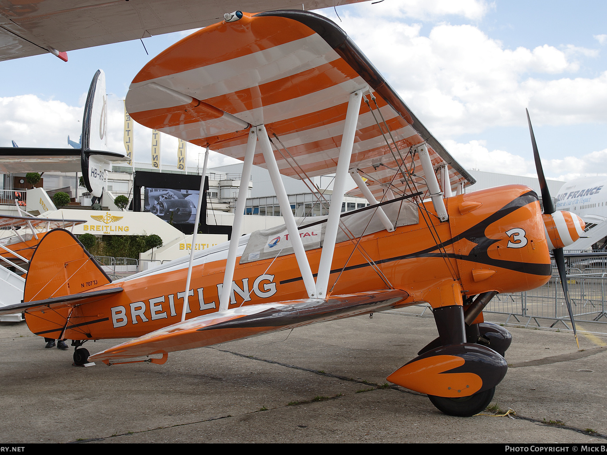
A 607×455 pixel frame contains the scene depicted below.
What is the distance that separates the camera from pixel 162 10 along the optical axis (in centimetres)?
459

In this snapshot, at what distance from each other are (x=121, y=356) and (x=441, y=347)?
2.59 metres

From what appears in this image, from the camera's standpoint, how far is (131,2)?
4391mm

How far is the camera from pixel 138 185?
32.2 meters

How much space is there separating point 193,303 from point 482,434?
3.28m

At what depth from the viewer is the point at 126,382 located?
5.04 meters

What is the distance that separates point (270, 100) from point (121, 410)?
3.15m

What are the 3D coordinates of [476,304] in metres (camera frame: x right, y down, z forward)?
(1.86, 0.82, 4.68)

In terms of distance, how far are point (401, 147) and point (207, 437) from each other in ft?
11.5

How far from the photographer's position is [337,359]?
6.01 m

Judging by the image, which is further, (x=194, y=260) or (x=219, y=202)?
(x=219, y=202)

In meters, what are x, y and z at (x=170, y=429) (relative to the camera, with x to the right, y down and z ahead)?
(-1.06, 1.61, 3.43)

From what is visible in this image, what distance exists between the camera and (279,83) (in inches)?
139

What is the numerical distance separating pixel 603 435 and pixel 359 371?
8.55ft

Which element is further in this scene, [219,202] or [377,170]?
[219,202]

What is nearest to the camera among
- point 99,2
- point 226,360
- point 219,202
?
point 99,2

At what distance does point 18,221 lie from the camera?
14093 millimetres

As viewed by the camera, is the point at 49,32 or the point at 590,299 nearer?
the point at 49,32

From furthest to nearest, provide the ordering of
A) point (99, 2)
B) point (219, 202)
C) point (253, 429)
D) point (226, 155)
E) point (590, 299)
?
point (219, 202) > point (590, 299) > point (226, 155) > point (99, 2) > point (253, 429)

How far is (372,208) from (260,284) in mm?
1509

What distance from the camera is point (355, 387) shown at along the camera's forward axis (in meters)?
4.58

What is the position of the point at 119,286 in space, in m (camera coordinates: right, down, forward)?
(-2.33, 0.75, 5.45)

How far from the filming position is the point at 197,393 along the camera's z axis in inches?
178
